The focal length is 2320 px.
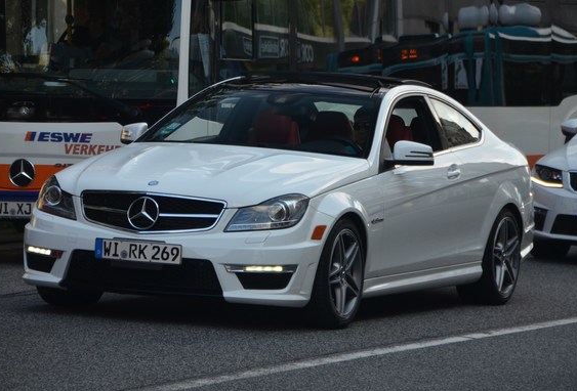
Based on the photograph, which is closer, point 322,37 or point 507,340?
point 507,340

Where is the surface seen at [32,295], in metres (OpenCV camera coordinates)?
(-1.71, 0.67, 15.55)

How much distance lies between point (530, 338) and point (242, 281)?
1.95m

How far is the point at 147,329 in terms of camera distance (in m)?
13.0

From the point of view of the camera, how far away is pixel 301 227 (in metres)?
12.9

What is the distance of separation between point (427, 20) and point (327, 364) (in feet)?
44.8

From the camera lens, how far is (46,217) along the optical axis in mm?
13521

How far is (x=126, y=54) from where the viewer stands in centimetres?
1992

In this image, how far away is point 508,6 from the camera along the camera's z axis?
89.3 feet

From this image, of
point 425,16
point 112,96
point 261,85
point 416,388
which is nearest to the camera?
point 416,388

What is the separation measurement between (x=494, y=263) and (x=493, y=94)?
10450 millimetres

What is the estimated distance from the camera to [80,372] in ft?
35.5

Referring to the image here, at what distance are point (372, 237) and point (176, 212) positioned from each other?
1.50 m

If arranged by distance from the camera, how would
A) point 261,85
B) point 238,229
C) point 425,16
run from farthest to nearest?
point 425,16 → point 261,85 → point 238,229

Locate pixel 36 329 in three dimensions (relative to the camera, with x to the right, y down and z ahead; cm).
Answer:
(-139, 74, 1281)

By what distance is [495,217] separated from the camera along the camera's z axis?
53.7 feet

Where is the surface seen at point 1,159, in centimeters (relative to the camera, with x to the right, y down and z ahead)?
(-243, -31, 1966)

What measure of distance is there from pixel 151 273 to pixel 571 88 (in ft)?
53.9

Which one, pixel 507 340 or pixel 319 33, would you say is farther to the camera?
pixel 319 33

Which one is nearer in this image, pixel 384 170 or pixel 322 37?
pixel 384 170

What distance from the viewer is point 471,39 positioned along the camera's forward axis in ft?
86.2

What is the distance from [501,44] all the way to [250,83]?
11679 millimetres

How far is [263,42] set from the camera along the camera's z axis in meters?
21.0
